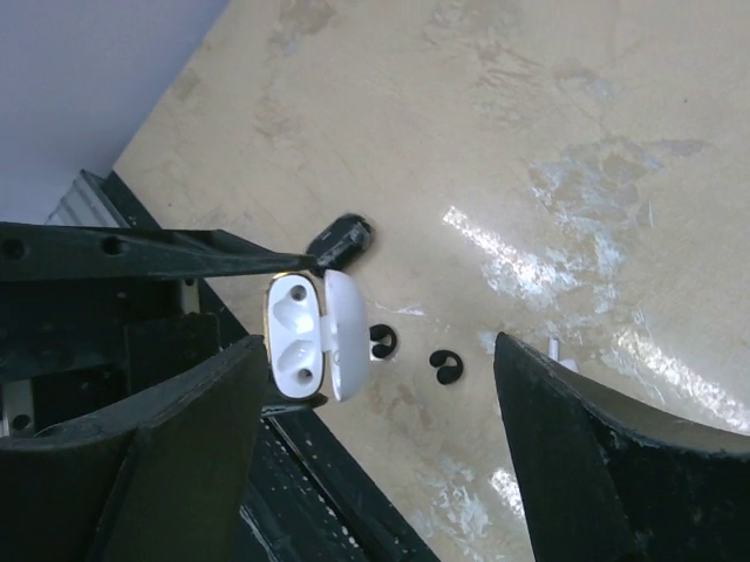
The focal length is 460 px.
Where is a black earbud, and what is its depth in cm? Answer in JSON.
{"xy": [449, 374], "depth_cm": 33.9}
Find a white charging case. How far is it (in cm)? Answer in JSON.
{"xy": [300, 336], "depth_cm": 18.6}
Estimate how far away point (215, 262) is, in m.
0.191
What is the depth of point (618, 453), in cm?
7.0
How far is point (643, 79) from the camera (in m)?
0.339
